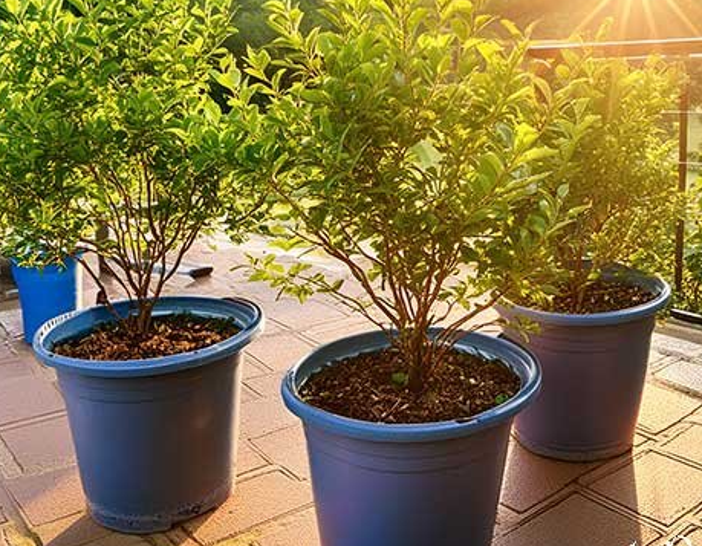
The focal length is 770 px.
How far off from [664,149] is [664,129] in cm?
14

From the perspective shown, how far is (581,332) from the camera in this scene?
74.7 inches

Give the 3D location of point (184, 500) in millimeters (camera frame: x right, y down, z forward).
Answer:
(-374, 515, 1811)

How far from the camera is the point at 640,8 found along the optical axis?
6.28 meters

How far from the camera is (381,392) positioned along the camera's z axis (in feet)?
5.07

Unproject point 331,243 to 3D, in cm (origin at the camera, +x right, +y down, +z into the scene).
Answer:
(-4, -6, 147)

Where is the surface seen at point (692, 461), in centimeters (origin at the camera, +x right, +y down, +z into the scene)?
(89, 49, 197)

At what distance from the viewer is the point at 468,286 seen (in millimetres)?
1481

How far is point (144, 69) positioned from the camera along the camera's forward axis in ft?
5.84

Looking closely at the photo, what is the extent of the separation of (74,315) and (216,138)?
0.71 m

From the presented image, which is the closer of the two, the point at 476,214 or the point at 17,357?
the point at 476,214

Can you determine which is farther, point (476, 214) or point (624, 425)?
point (624, 425)

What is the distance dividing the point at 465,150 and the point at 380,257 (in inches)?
10.5

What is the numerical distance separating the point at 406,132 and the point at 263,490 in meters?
1.05

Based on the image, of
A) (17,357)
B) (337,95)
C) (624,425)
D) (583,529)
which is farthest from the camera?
(17,357)

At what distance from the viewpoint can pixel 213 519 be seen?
6.00 ft

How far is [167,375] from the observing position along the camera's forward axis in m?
1.70

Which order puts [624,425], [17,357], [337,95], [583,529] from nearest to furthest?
[337,95]
[583,529]
[624,425]
[17,357]

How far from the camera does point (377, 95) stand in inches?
48.8

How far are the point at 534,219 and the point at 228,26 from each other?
94 centimetres

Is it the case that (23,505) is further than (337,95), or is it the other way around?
(23,505)

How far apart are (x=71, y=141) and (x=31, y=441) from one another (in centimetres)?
104

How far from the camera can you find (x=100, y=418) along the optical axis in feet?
5.71
